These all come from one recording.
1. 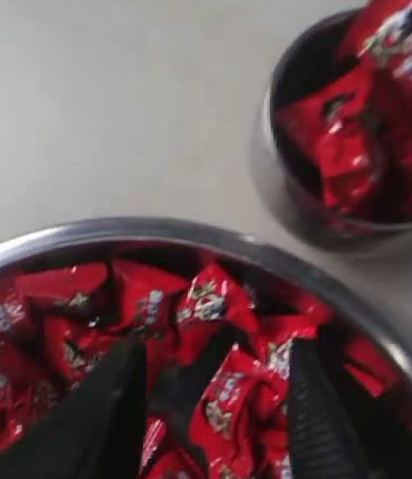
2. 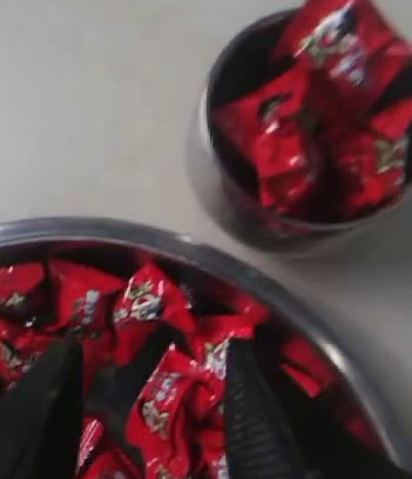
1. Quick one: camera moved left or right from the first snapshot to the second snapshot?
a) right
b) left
a
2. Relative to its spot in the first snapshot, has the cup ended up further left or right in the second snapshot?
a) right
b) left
b
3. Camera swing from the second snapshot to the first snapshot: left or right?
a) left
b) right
a
